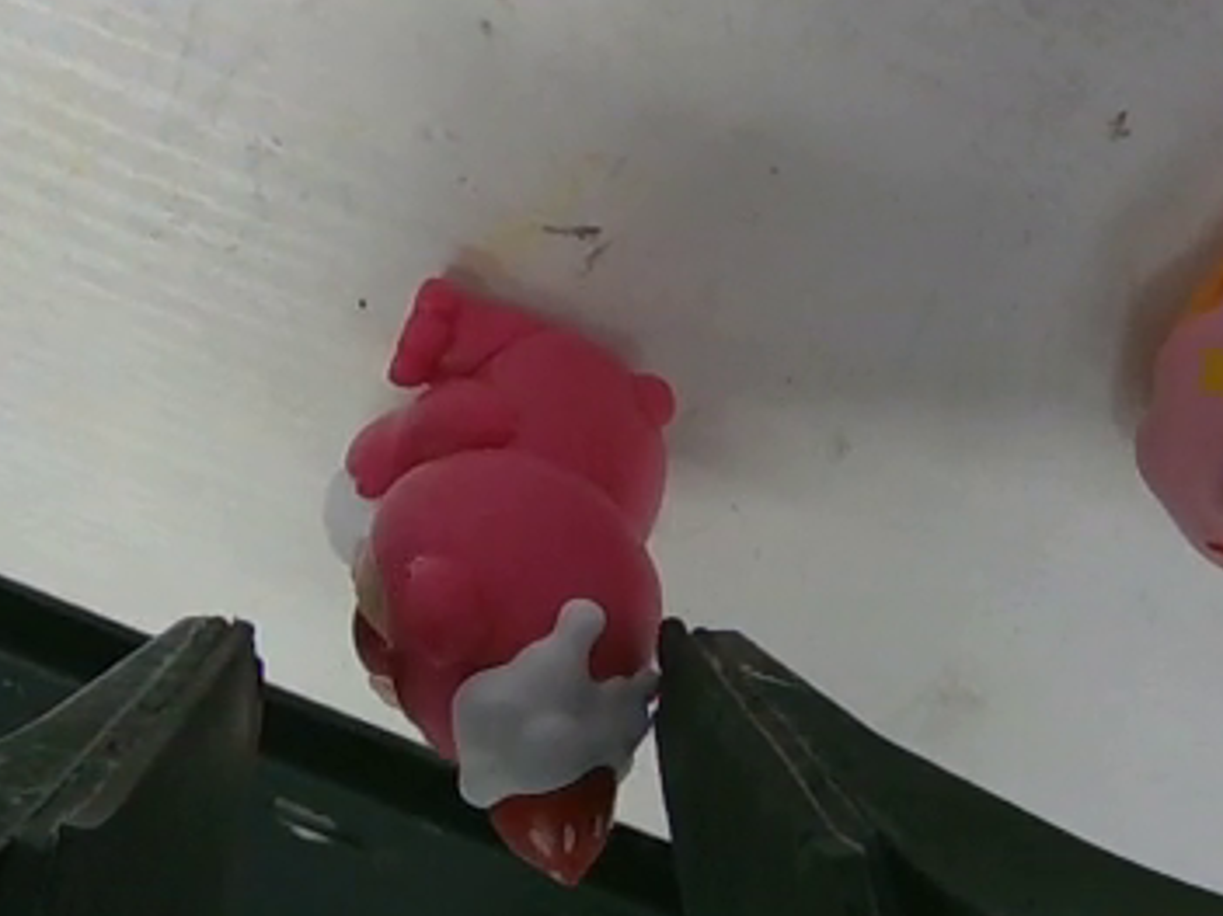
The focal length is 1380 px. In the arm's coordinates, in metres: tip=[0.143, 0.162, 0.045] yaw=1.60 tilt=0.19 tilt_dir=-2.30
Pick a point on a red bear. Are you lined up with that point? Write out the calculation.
Red bear: pixel (503, 520)
Where the gripper would land: (433, 564)
Error right in the picture ≈ 0.007 m
Error up in the picture ≈ 0.009 m
Picture right, in the arm's axes = (cos(yaw), sin(yaw)) = (cos(1.60), sin(1.60)) = (-0.029, 1.000)
Picture up, in the arm's axes = (-sin(yaw), cos(yaw)) = (-1.000, -0.029)
Move = error right × picture right + error up × picture up = 0.007 × (-0.029, 1.000) + 0.009 × (-1.000, -0.029) = (-0.009, 0.007) m
New position = tip + move = (0.143, 0.162) + (-0.009, 0.007) = (0.134, 0.169) m
Distance to move = √((-0.009)² + 0.007²) = 0.011 m
Lined up (within 0.02 m)? 0.011 < 0.02, so yes
